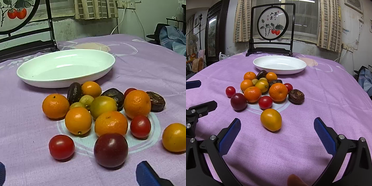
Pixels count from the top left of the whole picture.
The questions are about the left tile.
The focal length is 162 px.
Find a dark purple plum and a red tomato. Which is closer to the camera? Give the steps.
Dark purple plum: pixel (110, 150), depth ≈ 15.6 cm
Red tomato: pixel (61, 147), depth ≈ 17.9 cm
Compare the depths: 15.6 < 17.9
Closer to the camera: dark purple plum
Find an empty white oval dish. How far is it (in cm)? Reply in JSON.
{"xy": [66, 71], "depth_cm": 41.1}
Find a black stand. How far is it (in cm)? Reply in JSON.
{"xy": [7, 12], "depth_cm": 48.8}
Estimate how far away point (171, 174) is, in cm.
14.4
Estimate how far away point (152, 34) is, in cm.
127.4
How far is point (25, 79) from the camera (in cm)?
32.5
